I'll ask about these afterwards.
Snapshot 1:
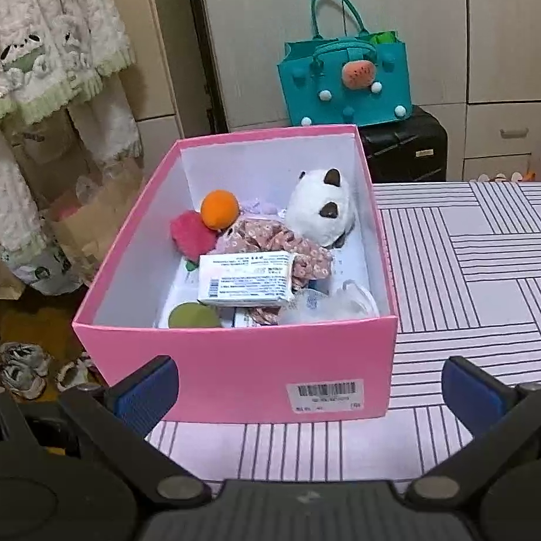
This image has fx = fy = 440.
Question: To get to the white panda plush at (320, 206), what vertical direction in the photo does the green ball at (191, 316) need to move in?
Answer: up

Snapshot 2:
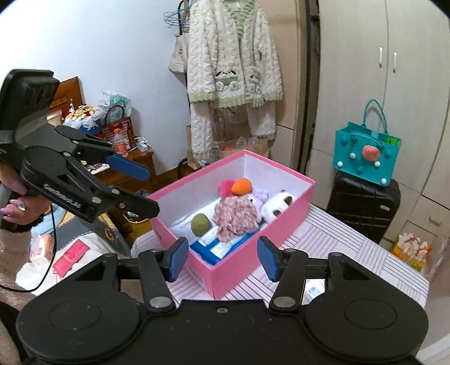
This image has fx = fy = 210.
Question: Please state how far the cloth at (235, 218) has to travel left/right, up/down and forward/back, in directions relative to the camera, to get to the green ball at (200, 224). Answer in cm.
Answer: left by 6.9, down by 1.8, forward by 4.2

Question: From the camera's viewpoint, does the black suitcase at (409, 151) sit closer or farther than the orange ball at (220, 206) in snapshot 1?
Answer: farther

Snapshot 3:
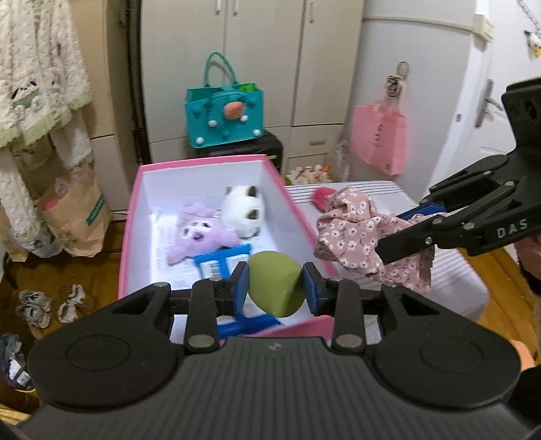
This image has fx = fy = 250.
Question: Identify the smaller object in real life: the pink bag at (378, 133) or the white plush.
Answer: white plush

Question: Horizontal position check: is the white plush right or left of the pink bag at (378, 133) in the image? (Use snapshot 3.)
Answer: left

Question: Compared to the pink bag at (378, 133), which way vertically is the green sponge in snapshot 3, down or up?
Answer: down

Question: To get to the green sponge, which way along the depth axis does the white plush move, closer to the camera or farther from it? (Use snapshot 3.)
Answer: closer

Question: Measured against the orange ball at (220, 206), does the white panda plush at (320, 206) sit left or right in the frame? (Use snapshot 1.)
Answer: right

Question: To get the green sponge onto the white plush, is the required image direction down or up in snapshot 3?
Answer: up

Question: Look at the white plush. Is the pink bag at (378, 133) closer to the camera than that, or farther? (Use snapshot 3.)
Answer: farther

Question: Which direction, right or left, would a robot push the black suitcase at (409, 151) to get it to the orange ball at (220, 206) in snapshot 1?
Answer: left

